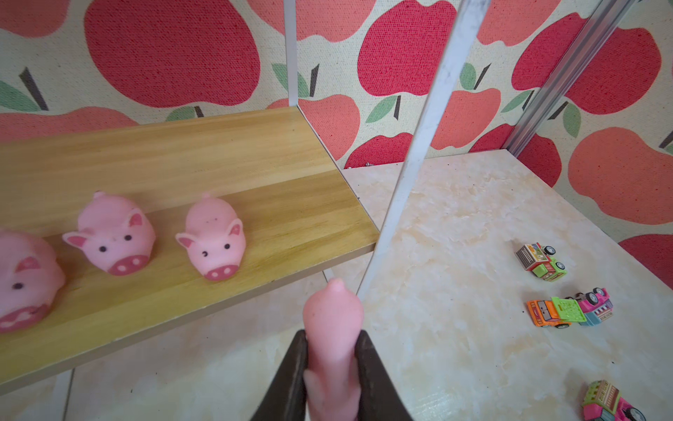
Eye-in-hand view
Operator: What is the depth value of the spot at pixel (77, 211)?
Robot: About 16.2 cm.
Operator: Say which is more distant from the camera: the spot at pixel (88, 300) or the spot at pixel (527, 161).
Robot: The spot at pixel (527, 161) is the farther one.
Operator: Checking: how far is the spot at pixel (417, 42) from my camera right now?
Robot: Roughly 38.3 cm.
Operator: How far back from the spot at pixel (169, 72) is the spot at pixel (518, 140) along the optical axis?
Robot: The spot at pixel (518, 140) is farther by 27.8 cm.
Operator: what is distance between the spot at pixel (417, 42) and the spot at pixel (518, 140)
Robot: Straight line: 39.7 cm.
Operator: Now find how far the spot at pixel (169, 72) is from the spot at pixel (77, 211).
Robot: Best guess: 22.4 cm.
